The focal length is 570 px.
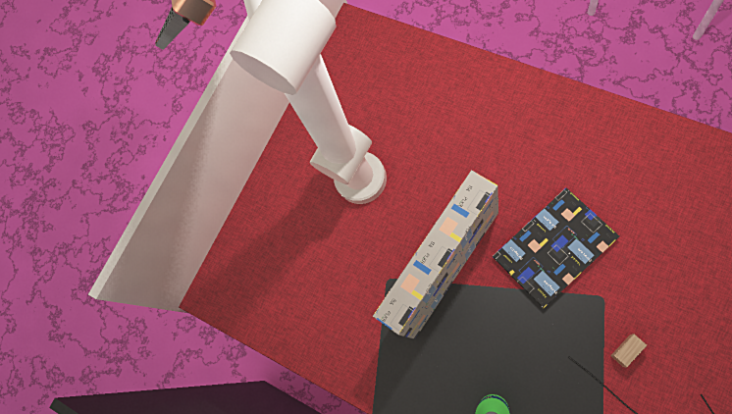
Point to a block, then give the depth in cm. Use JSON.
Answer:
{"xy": [628, 350], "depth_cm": 106.4}

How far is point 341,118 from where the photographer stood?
925 mm

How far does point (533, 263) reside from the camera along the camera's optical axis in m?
1.16

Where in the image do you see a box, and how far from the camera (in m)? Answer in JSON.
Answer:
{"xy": [440, 257], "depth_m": 1.019}

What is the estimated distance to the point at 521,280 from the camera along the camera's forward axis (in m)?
1.16

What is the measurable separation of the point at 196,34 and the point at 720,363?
7.500 feet

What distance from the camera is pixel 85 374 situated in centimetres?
223.4

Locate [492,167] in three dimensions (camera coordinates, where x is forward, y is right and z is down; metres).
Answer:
(1.251, 0.277, -0.087)

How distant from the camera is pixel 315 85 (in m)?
0.75

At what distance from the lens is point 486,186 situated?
1033 mm

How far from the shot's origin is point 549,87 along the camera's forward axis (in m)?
1.27

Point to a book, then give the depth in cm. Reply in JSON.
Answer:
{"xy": [555, 247], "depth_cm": 115.7}

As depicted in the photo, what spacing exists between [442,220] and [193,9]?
57.1cm

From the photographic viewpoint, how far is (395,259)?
4.091 ft

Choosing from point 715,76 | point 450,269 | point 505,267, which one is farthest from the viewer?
point 715,76

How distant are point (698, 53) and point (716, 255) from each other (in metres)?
1.23

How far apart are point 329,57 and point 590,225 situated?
28.63 inches

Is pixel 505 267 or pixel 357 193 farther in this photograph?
pixel 357 193

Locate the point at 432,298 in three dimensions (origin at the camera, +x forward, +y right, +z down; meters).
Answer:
(1.098, 0.127, 0.176)

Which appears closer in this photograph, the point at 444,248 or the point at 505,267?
the point at 444,248
